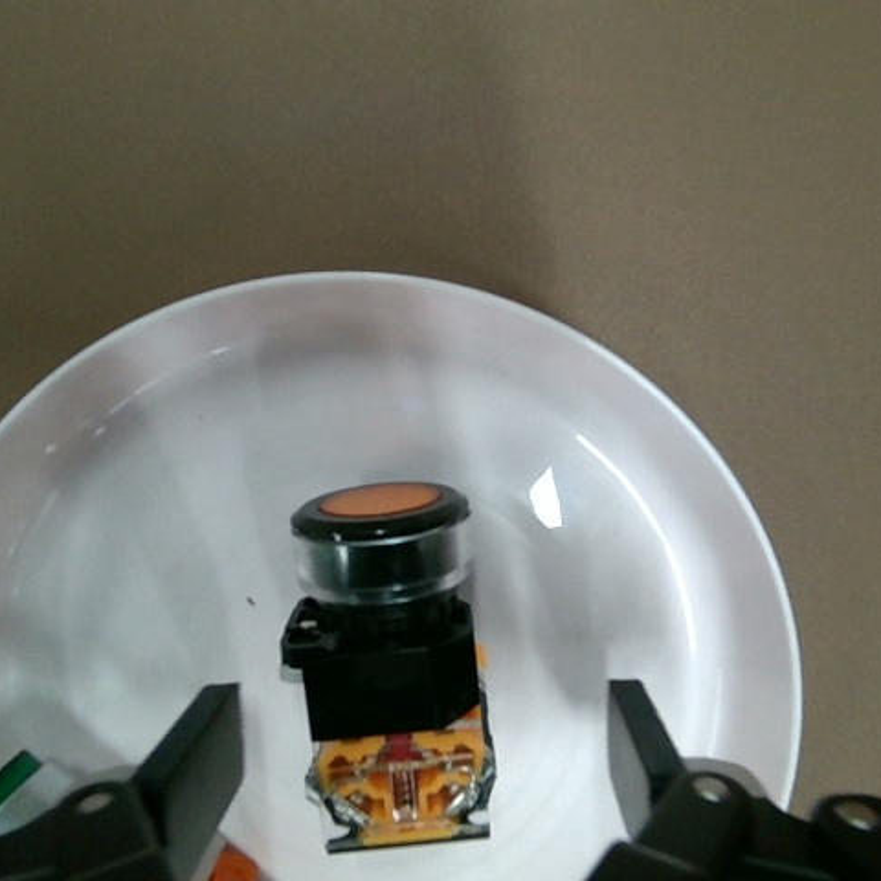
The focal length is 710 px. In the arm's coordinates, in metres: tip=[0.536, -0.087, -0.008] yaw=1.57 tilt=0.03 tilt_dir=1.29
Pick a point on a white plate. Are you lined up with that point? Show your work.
White plate: at (105, 569)
Where the gripper would land: (423, 702)
Gap right in the picture ≈ -0.068 m
Gap up in the picture ≈ 0.034 m
Picture right, in the arm's axes = (cos(yaw), sin(yaw)) = (cos(1.57), sin(1.57)) = (0.001, 1.000)
Picture up, in the arm's axes = (-sin(yaw), cos(yaw)) = (-1.000, 0.001)
Move = gap right · picture right + gap up · picture up = -0.068 · (0.001, 1.000) + 0.034 · (-1.000, 0.001) = (-0.034, -0.068) m
New position = tip + move = (0.536, -0.087) + (-0.034, -0.068) = (0.502, -0.155) m
Length of the move = √((-0.034)² + (-0.068)²) = 0.076 m
Lined up (within 0.02 m)? 0.076 ≥ 0.02, so no
